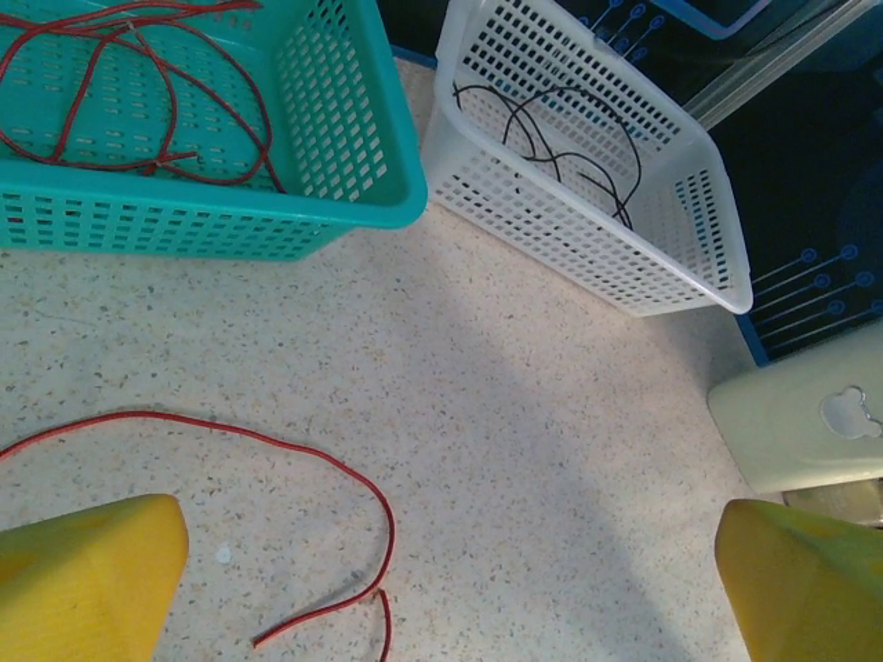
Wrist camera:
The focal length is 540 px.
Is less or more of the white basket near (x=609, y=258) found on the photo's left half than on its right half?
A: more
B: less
B

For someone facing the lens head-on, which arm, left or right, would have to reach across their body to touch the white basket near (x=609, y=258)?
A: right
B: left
A

